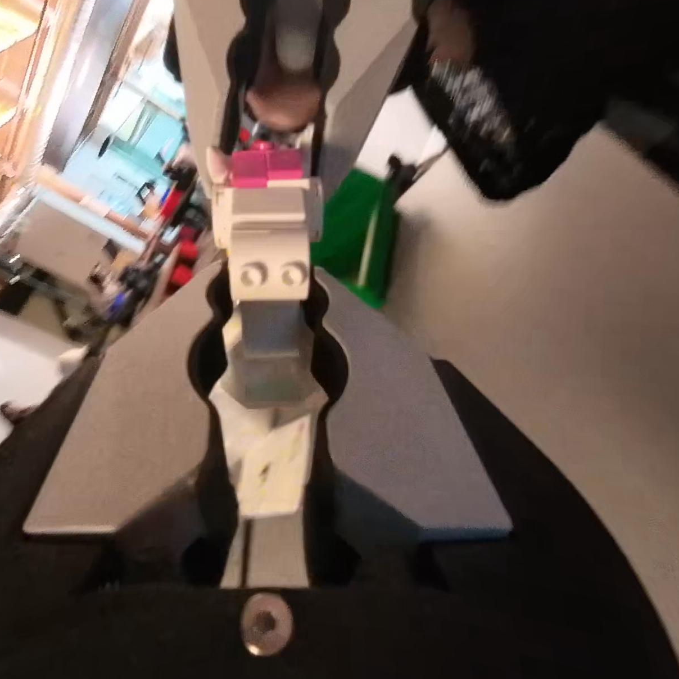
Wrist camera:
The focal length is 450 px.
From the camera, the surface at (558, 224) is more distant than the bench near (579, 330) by 2.5 inches.
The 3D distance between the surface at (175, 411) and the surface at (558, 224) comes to 17.9 inches.
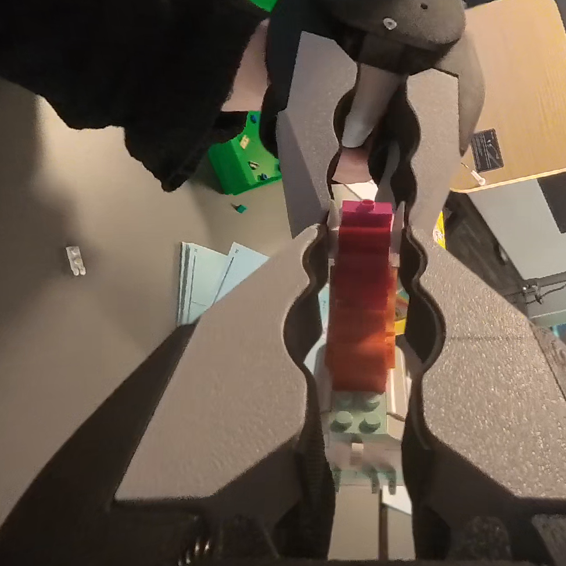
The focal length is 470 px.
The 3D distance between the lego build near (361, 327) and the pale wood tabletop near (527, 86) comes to 27.9 inches.
